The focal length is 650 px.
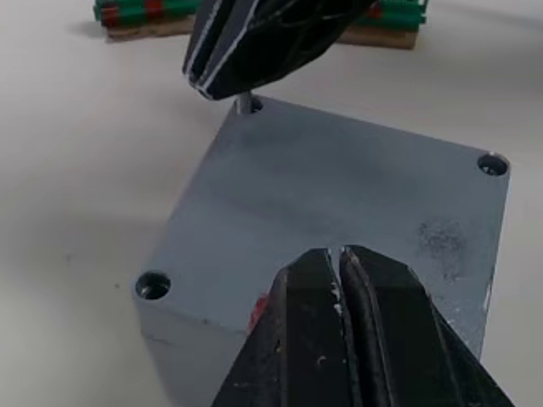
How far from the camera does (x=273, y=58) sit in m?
0.149

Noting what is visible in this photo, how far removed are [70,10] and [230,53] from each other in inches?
7.33

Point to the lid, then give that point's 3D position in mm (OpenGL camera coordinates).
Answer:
(350, 189), at (18, 3, -154)

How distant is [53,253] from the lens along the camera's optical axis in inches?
8.35

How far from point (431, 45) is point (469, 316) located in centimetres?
18.0

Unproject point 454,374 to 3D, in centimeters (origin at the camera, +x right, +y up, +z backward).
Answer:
(1.9, -1.8, -6.6)

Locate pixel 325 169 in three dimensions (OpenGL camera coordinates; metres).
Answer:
(0.013, 0.008, -0.157)

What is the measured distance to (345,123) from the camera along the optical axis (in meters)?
0.165

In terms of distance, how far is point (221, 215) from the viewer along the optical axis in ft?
0.487

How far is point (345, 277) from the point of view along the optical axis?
3.25 inches

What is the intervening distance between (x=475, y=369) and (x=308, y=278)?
0.022 metres

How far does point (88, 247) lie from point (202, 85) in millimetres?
88

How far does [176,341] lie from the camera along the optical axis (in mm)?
144

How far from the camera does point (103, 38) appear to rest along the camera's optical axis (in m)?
0.285

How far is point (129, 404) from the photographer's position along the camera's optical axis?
0.590 ft
